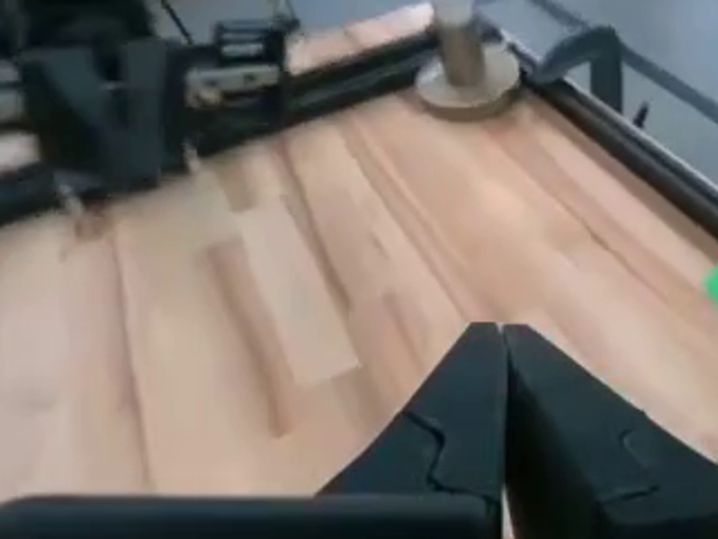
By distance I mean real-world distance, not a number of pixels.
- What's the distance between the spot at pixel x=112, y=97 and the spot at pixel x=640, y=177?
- Roughly 38.1cm.
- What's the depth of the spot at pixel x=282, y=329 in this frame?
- Roughly 49.6cm.
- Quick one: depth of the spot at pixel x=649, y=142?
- Roughly 54.1cm.
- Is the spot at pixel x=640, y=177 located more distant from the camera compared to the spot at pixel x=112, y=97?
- Yep.
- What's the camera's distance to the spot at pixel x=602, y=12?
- Roughly 255.7cm.
